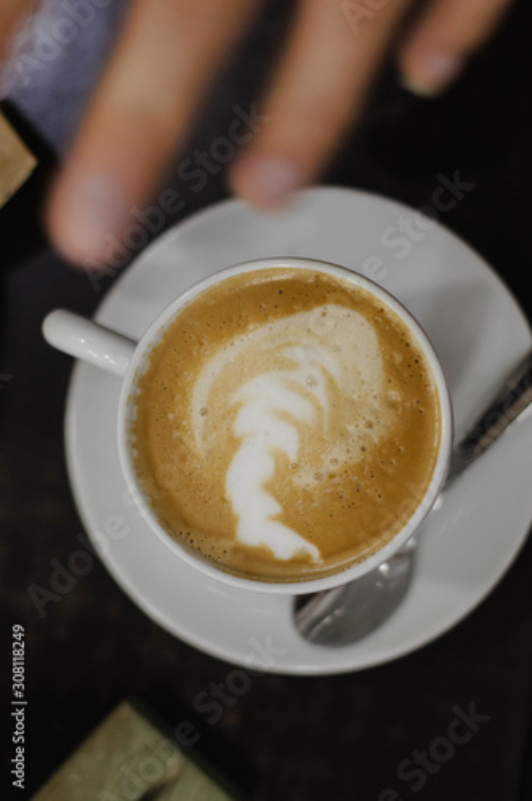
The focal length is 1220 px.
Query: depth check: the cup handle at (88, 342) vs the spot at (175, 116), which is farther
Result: spot at (175, 116)
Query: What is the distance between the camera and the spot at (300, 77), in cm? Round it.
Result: 41
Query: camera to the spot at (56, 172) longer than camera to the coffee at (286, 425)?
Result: yes
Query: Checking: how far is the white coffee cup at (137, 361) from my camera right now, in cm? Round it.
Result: 35
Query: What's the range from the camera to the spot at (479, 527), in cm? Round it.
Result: 38
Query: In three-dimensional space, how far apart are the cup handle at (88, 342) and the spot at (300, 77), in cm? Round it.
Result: 13
